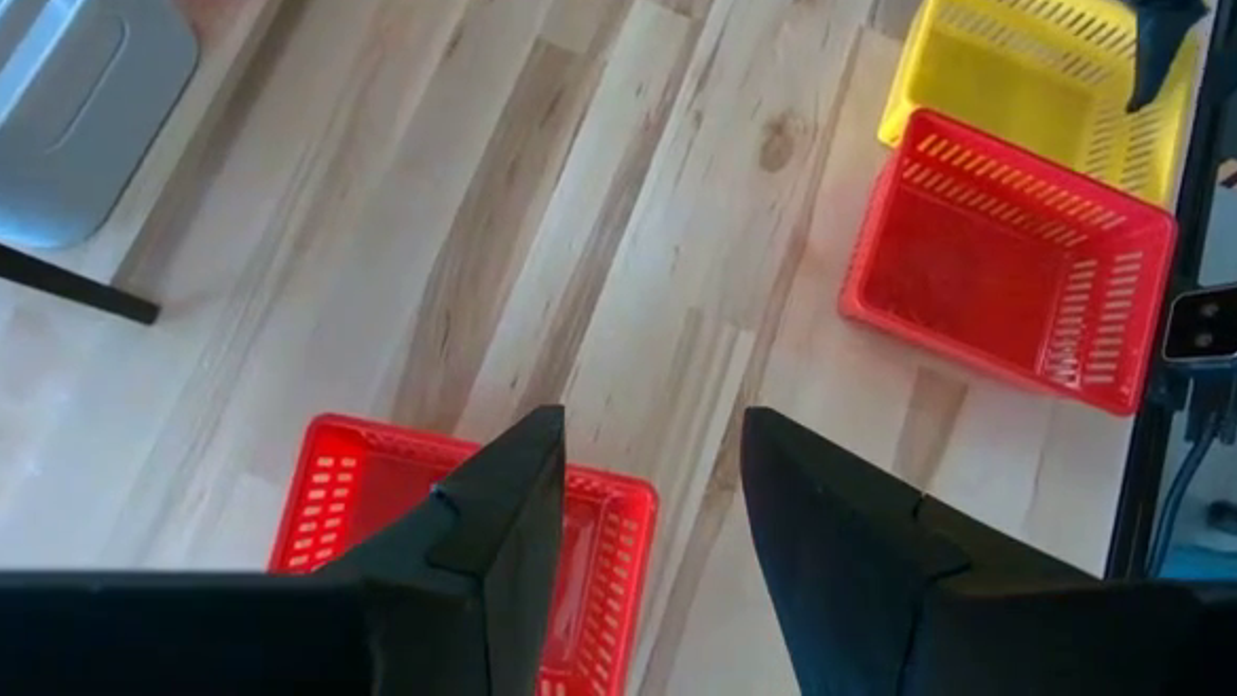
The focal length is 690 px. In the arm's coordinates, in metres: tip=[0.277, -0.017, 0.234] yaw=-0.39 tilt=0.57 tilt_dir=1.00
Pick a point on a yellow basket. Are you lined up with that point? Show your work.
Yellow basket: at (1018, 51)
Where the gripper would land: (568, 459)
Offset right in the picture ≈ 0.279 m
Offset up in the picture ≈ 0.251 m
Picture right, in the arm's axes = (cos(yaw), sin(yaw)) = (cos(-0.39), sin(-0.39)) = (0.925, -0.380)
Picture up, in the arm's axes = (-sin(yaw), cos(yaw)) = (0.380, 0.925)
Move = offset right * picture right + offset up * picture up = 0.279 * (0.925, -0.380) + 0.251 * (0.380, 0.925) = (0.353, 0.126) m
Target = tip + move = (0.277, -0.017) + (0.353, 0.126) = (0.630, 0.109) m
Length of the move = sqrt(0.353^2 + 0.126^2) = 0.375 m
Lined up (within 0.02 m)? 0.375 >= 0.02, so no
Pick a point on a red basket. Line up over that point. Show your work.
Red basket: at (1013, 259)
Where the gripper would land: (568, 459)
Offset right in the picture ≈ 0.260 m
Offset up in the picture ≈ 0.115 m
Picture right, in the arm's axes = (cos(yaw), sin(yaw)) = (cos(-0.39), sin(-0.39)) = (0.925, -0.380)
Picture up, in the arm's axes = (-sin(yaw), cos(yaw)) = (0.380, 0.925)
Move = offset right * picture right + offset up * picture up = 0.260 * (0.925, -0.380) + 0.115 * (0.380, 0.925) = (0.284, 0.008) m
Target = tip + move = (0.277, -0.017) + (0.284, 0.008) = (0.561, -0.009) m
Length of the move = sqrt(0.284^2 + 0.008^2) = 0.284 m
Lined up already (within 0.02 m)? 0.284 >= 0.02, so no
